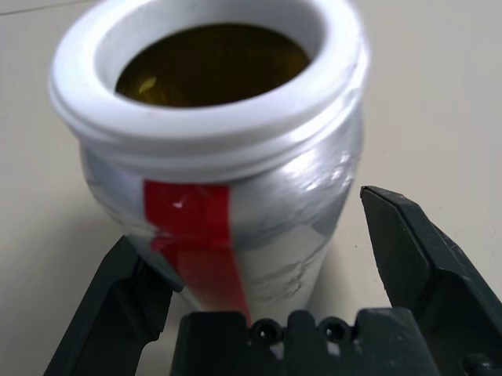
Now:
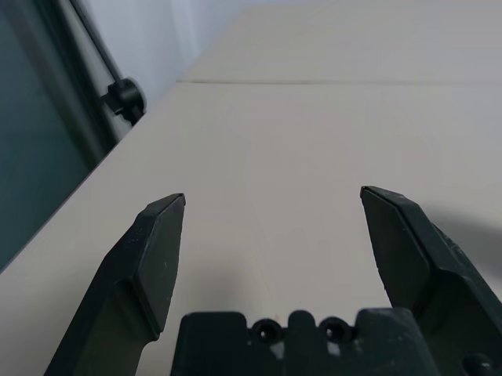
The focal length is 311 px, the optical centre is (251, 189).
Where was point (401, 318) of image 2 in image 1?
on the gripper
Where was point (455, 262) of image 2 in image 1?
on the gripper
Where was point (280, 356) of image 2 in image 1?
on the gripper
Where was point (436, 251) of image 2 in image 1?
on the gripper
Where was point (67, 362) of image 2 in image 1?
on the gripper
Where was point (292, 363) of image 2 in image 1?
on the gripper
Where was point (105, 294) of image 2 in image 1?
on the gripper
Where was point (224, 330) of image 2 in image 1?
on the gripper
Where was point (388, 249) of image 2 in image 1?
on the gripper
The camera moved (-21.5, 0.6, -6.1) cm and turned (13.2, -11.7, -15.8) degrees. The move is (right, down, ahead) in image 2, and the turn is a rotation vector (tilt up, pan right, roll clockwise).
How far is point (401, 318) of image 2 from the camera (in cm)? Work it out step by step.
In image 1: it moves with the camera, so can't triangulate
Depth ≈ 6.3 cm
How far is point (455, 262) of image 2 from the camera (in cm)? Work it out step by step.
In image 1: it moves with the camera, so can't triangulate
Depth ≈ 7.7 cm
